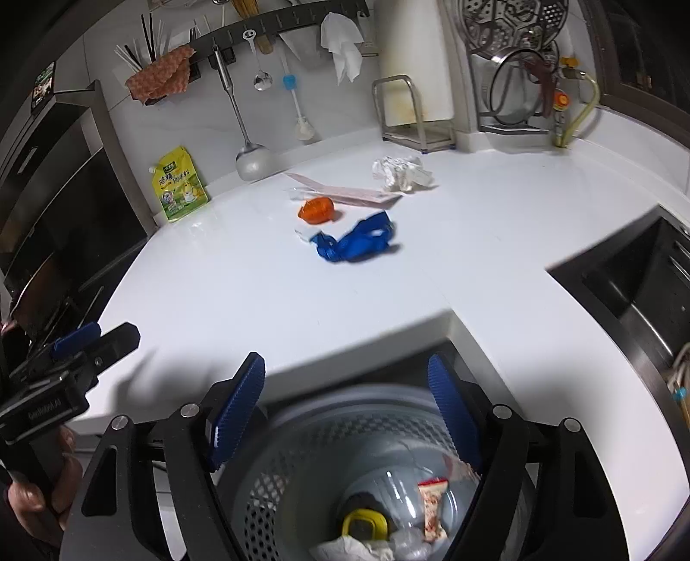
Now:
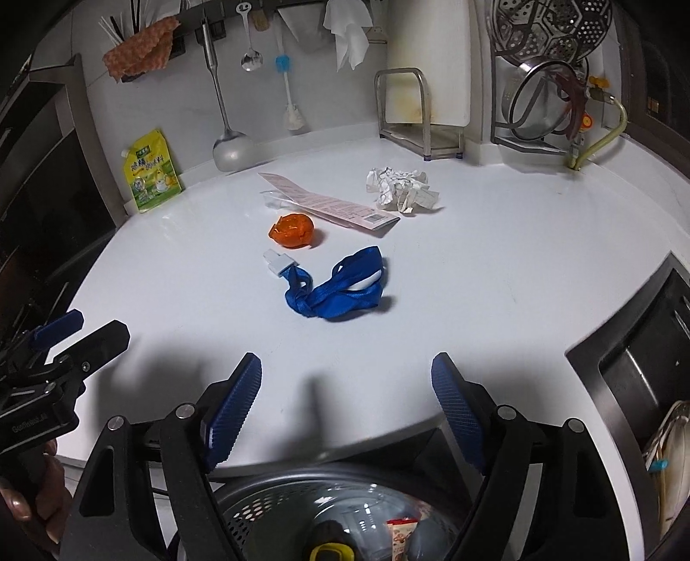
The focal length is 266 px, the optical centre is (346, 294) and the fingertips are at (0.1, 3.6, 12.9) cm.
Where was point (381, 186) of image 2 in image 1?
[385, 172]
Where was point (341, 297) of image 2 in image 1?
[360, 240]
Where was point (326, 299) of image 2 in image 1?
[349, 244]
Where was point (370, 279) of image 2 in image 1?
[381, 230]
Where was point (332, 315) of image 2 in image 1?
[353, 255]
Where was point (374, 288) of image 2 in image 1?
[386, 234]
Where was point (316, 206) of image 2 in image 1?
[334, 193]
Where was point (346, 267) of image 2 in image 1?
[361, 226]
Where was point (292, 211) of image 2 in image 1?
[315, 197]
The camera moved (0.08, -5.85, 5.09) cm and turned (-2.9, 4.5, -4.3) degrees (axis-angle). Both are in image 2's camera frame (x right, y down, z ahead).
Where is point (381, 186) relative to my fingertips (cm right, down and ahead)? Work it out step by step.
Same point in image 1: (385, 172)
Lens distortion: too large to triangulate
Depth by eye ≈ 26.5 cm
Right of the camera ≈ 3.7 cm
Down from the camera ≈ -11.6 cm
Offset = (right, down, depth) - fingertips = (3.7, -11.6, 26.5) - (0.1, 3.6, 12.9) = (3.6, -15.2, 13.6) cm
Between the fingers? no
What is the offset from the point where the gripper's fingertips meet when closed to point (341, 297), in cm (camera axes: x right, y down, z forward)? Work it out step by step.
Same point in image 1: (360, 240)
Lens distortion: small
Without the rotation = (360, 240) rotated by (2.9, -4.5, 4.3) degrees = (344, 226)
Disparity in y = 226 - 297 = -71 px
Pixels from centre = 226 - 294 = -68 px
Depth = (focal length · move down - pixels from centre · move ahead) / disparity = (266 · (-5.85) - (-68) · 5.09) / (-71) = (-1556.1 - (-346.12)) / (-71) = -1209.98 / (-71) = 17.0 cm
Right of the camera = (x - centre x) · depth / focal length = (341 - 346) · 17.0 / 266 = -0.3 cm
Down from the camera = (y - centre y) · depth / focal length = (297 - 294) · 17.0 / 266 = 0.2 cm
Offset = (right, down, depth) - fingertips = (-0.3, 0.2, 17.0) - (0.1, 3.6, 12.9) = (-0.4, -3.4, 4.1) cm
Between the fingers? no
